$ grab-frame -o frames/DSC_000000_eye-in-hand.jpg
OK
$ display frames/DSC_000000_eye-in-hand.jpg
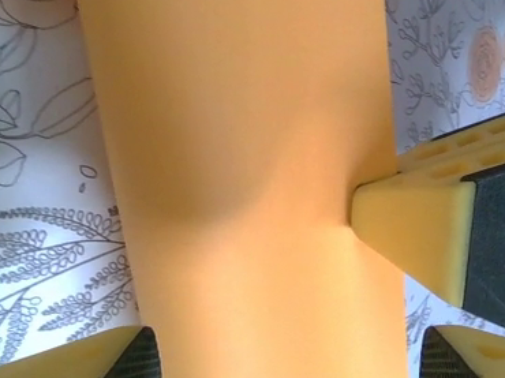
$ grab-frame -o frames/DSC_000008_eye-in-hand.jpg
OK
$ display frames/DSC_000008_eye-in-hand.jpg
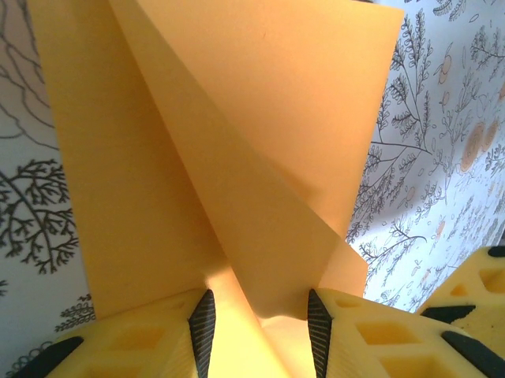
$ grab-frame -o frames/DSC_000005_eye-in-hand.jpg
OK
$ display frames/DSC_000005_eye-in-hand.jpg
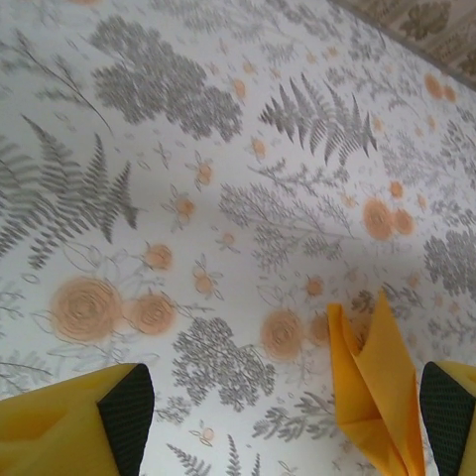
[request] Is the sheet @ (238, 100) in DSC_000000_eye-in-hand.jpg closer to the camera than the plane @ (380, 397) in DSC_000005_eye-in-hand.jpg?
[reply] Yes
